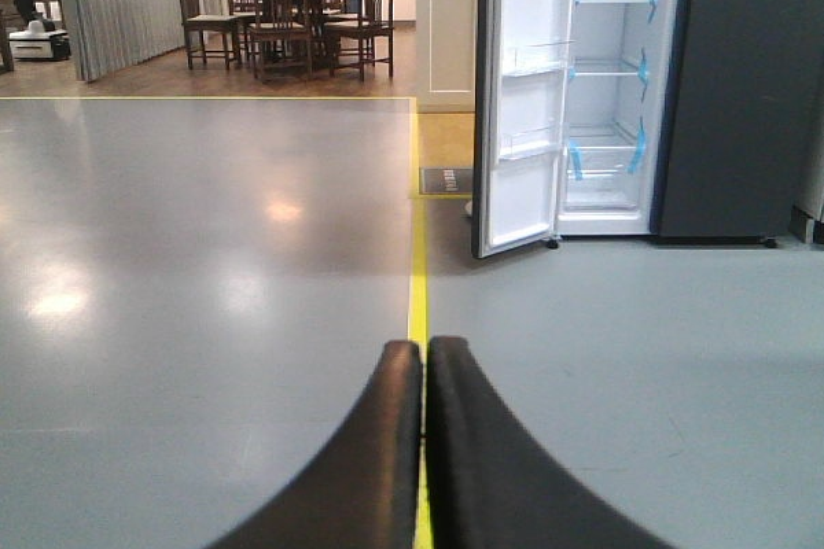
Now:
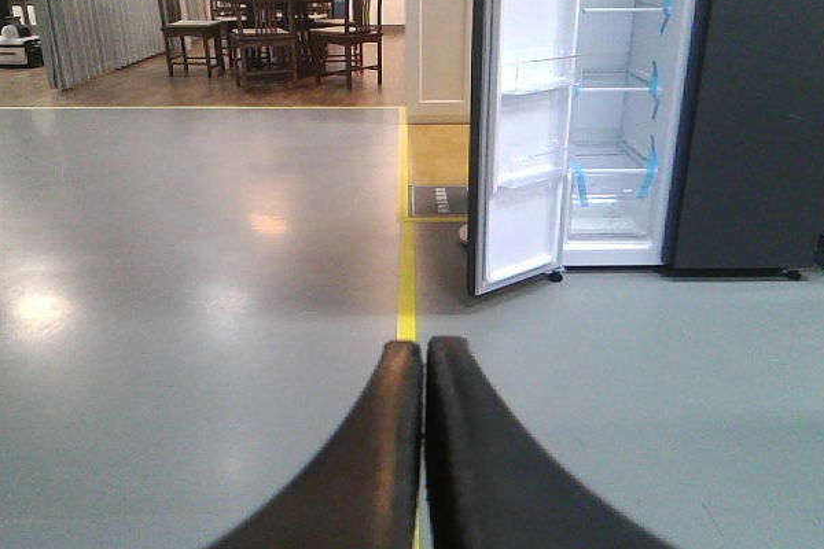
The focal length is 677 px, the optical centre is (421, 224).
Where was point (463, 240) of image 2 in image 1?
[469, 214]
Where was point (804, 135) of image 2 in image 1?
[777, 114]
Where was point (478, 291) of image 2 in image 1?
[481, 254]
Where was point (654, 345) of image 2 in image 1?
[637, 299]
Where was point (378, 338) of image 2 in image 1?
[392, 293]
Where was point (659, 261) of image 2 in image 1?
[647, 230]
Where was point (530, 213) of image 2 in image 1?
[529, 185]
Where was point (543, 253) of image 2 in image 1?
[540, 221]
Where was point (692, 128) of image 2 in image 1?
[676, 108]
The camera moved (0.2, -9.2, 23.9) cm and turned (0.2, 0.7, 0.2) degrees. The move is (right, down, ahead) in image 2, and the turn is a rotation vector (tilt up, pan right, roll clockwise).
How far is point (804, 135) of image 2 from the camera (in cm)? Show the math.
Match in image 1: (777, 114)
Lens distortion: small
Without the rotation = (777, 114) rotated by (-0.2, -0.7, -0.2) degrees = (766, 116)
Disparity in x = 766 − 804 = -38 px
Pixels from centre = 766 − 421 = 345 px
Depth = (focal length × move right − pixels from centre × move ahead) ÷ disparity = (677 × 0.2 − 345 × 23.9) ÷ (-38) = (135.4 − 8245.5) ÷ (-38) = -8110.1 ÷ (-38) = 213.4 cm
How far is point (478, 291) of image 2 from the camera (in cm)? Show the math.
Match in image 1: (481, 254)
Lens distortion: small
Without the rotation = (481, 254) rotated by (-0.2, -0.7, -0.2) degrees = (473, 256)
Disparity in y = 256 − 291 = -35 px
Pixels from centre = 256 − 224 = 32 px
Depth = (focal length × move down − pixels from centre × move ahead) ÷ disparity = (677 × (-9.2) − 32 × 23.9) ÷ (-35) = (-6228.4 − 764.8) ÷ (-35) = -6993.2 ÷ (-35) = 199.8 cm
